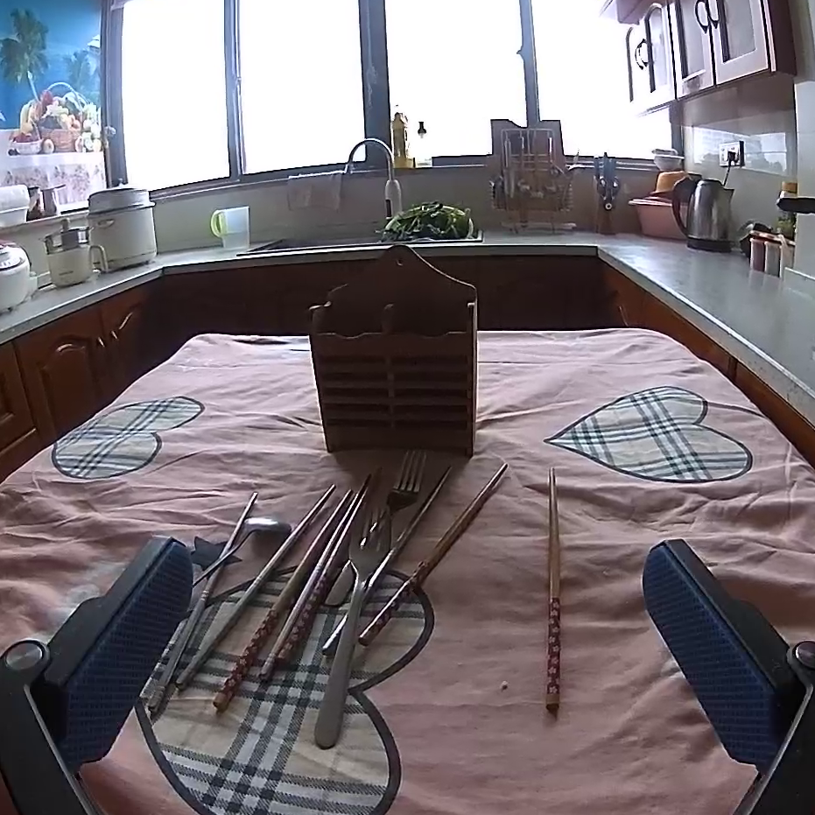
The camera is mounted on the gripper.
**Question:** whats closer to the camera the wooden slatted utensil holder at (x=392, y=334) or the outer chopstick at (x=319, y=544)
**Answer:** The outer chopstick.

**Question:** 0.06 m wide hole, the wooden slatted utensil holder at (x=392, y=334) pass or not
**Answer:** No.

